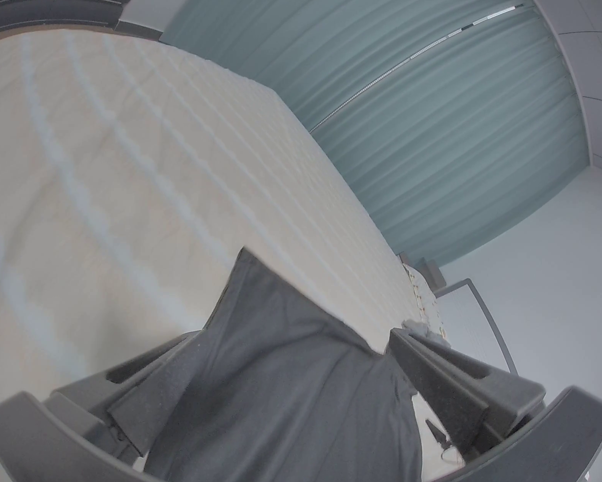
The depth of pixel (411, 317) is 811 millimeters.
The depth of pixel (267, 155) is 400 millimeters.
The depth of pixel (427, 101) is 1018 millimeters.
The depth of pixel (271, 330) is 184 millimeters.
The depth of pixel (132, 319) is 101 millimeters.
